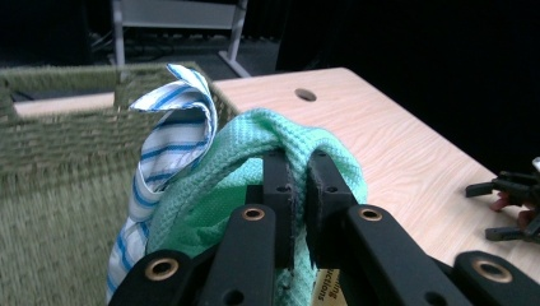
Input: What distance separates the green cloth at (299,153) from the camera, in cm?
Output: about 9.8 centimeters
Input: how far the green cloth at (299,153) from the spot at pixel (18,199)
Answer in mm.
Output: about 308 millimeters
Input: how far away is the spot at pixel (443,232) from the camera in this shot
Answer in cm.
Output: about 40.8 centimeters
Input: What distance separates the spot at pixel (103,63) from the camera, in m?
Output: about 1.630 meters
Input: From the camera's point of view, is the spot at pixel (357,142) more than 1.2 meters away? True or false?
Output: false
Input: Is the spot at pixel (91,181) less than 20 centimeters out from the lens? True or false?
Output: false
